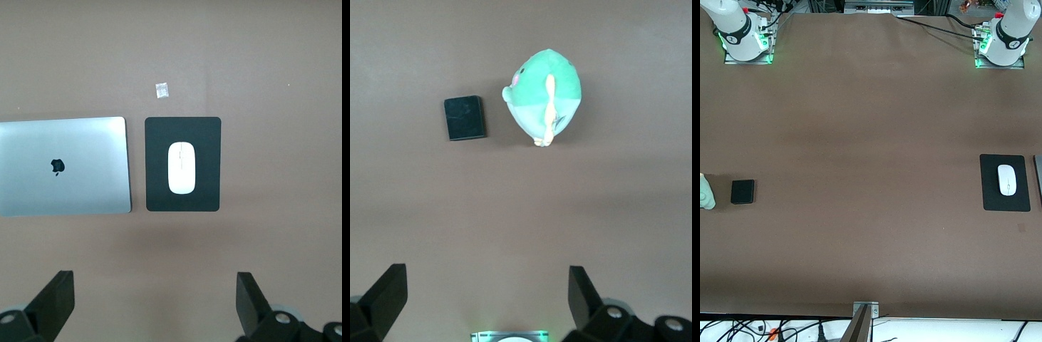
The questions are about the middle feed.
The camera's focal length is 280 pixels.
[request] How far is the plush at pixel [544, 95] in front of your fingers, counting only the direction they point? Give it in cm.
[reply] It's 22.9 centimeters.
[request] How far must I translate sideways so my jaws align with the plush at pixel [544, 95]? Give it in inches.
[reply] Probably 2.4 inches to the right.
